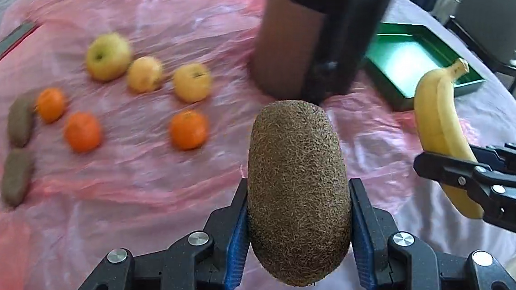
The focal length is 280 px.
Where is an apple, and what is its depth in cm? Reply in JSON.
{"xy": [107, 57], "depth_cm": 30.3}
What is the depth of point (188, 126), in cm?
28.2
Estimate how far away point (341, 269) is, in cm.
23.0
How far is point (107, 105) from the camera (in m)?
0.29
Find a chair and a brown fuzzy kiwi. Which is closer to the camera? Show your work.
Chair: at (495, 9), depth ≈ 97.8 cm
Brown fuzzy kiwi: at (299, 190), depth ≈ 9.2 cm
Comparison: 9.2 < 97.8
Closer to the camera: brown fuzzy kiwi
